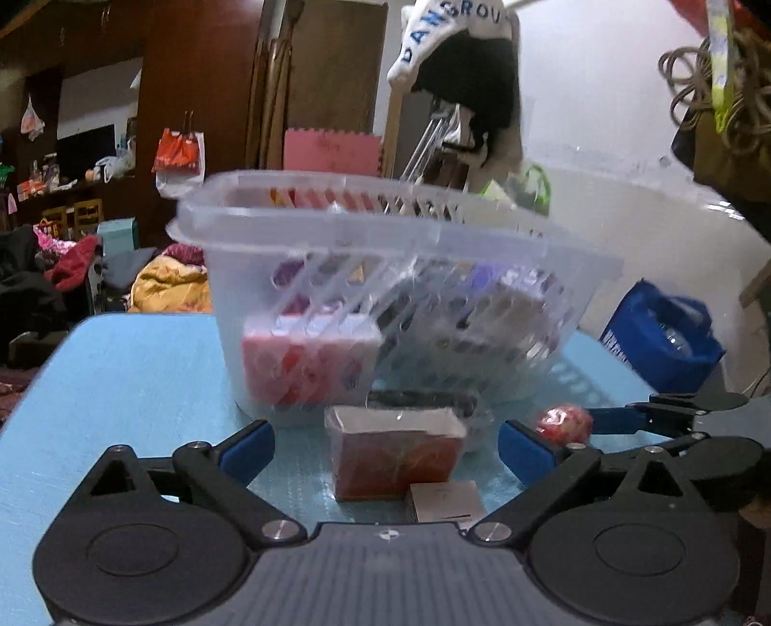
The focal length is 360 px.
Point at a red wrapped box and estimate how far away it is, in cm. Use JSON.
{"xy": [395, 453], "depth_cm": 15.5}
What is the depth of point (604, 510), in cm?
5.8
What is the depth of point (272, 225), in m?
0.124
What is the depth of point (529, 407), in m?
0.259
